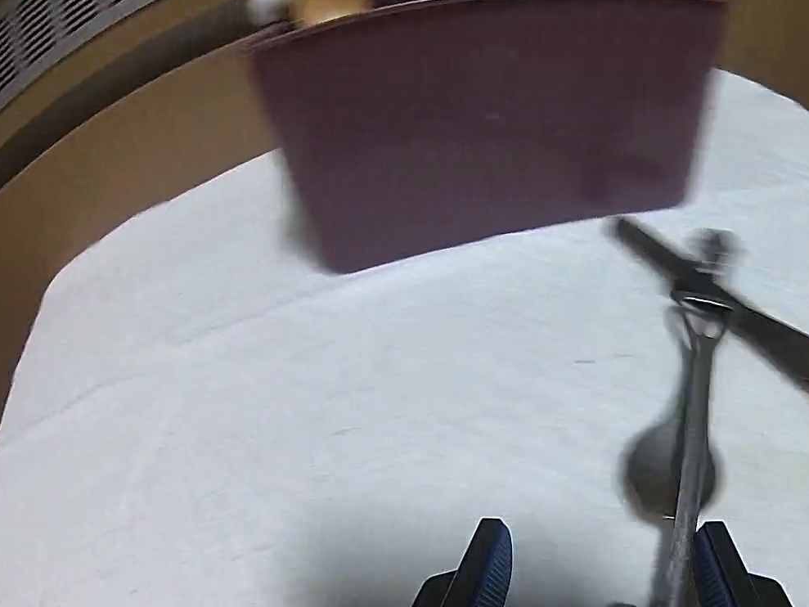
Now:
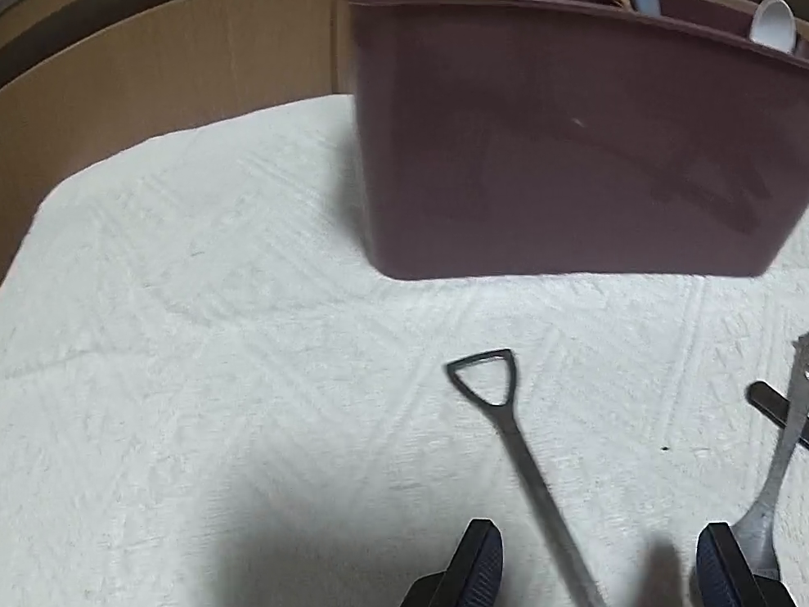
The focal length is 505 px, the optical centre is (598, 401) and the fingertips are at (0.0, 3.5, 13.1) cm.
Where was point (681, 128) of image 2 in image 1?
[548, 82]
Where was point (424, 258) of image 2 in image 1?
[361, 252]
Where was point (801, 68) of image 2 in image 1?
out of view
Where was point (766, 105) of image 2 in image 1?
[623, 40]
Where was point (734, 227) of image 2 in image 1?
[637, 162]
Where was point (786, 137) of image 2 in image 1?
[654, 65]
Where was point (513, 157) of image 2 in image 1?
[410, 145]
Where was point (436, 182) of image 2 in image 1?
[353, 182]
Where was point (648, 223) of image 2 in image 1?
[547, 176]
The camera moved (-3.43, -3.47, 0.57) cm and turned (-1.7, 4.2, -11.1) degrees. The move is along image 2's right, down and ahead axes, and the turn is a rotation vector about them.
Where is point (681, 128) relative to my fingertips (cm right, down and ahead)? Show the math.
Same point in image 1: (548, 82)
Lens distortion: too large to triangulate
Depth by eye ≈ 14.3 cm
Right of the camera ≈ 2.7 cm
Down from the camera ≈ -8.8 cm
Offset = (right, down, depth) - fingertips = (2.7, -8.8, 14.3) - (0.0, 3.5, 13.1) = (2.7, -12.3, 1.2) cm
Would the fingertips close on that exact spot? no
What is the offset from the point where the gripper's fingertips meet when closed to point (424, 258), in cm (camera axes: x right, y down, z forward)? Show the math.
Same point in image 1: (361, 252)
Lens distortion: too large to triangulate
Depth by eye ≈ 16.6 cm
Right of the camera ≈ -6.1 cm
Down from the camera ≈ -5.1 cm
Offset = (right, down, depth) - fingertips = (-6.1, -5.1, 16.6) - (0.0, 3.5, 13.1) = (-6.1, -8.6, 3.5) cm
Would the fingertips close on that exact spot? no
